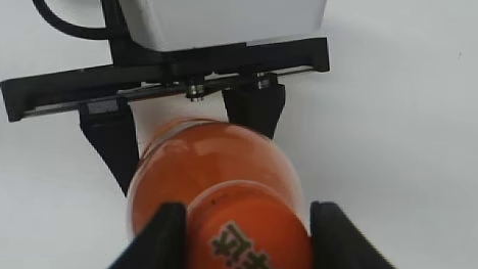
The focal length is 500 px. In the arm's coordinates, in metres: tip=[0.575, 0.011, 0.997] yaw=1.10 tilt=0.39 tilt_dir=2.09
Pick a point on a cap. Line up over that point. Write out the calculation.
Cap: pixel (249, 264)
Going straight down, the gripper lands at: (250, 241)
Error right in the image: about -0.005 m
Error up in the image: about 0.001 m
Image right, in the arm's axes = (cos(yaw), sin(yaw)) = (cos(1.10), sin(1.10)) = (0.454, 0.891)
Image up, in the arm's axes = (-sin(yaw), cos(yaw)) = (-0.891, 0.454)
Move = error right * image right + error up * image up = -0.005 * (0.454, 0.891) + 0.001 * (-0.891, 0.454) = (-0.003, -0.004) m
New position = tip + move = (0.575, 0.011) + (-0.003, -0.004) = (0.572, 0.007) m
Length of the move = sqrt((-0.003)^2 + (-0.004)^2) = 0.005 m
Lined up to begin with (within 0.02 m)? 0.005 < 0.02, so yes
